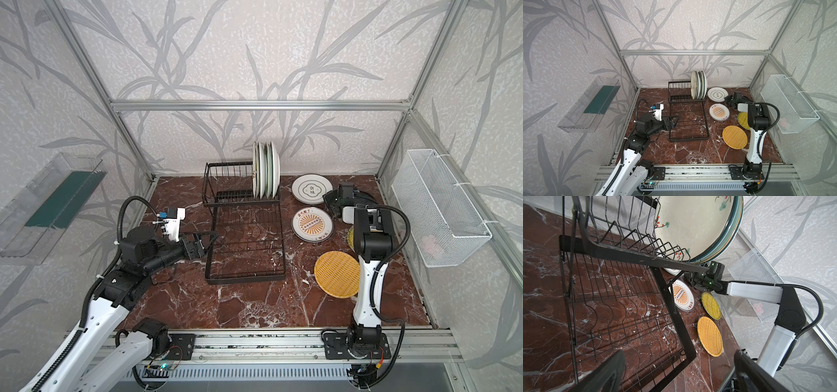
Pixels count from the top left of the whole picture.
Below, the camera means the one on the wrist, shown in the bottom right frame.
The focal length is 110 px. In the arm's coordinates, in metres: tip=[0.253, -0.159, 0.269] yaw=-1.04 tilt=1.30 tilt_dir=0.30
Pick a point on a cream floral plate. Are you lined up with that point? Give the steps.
Cream floral plate: pixel (692, 226)
Spot straight below the gripper: (606, 385)
Gap right in the picture ≈ 0.012 m
Gap up in the picture ≈ 0.242 m
Picture right, in the arm's axes = (cos(yaw), sin(yaw)) = (cos(-1.04), sin(-1.04)) = (0.506, -0.862)
Picture up, in the arm's axes = (-sin(yaw), cos(yaw)) = (0.862, 0.506)
Move = gap right × picture right + gap up × picture up = 0.012 × (0.506, -0.862) + 0.242 × (0.862, 0.506) = (0.215, 0.112) m
New position = tip + move = (0.253, -0.159) + (0.215, 0.112) = (0.468, -0.047) m
Distance to move = √(0.215² + 0.112²) = 0.242 m
Lined up (within 0.02 m)? 0.242 ≥ 0.02, so no
